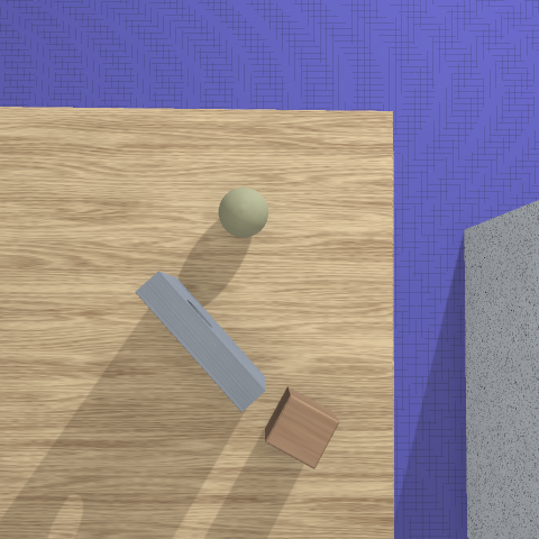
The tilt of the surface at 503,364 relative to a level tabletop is 90 degrees.
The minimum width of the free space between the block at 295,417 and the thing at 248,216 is 133 mm.
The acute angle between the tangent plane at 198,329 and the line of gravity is 90 degrees.
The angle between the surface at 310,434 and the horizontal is 0 degrees.
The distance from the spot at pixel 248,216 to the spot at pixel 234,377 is 140 mm.
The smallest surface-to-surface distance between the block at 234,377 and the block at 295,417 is 21 mm.
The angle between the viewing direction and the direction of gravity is 4 degrees.
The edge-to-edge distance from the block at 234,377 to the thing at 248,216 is 59 mm.
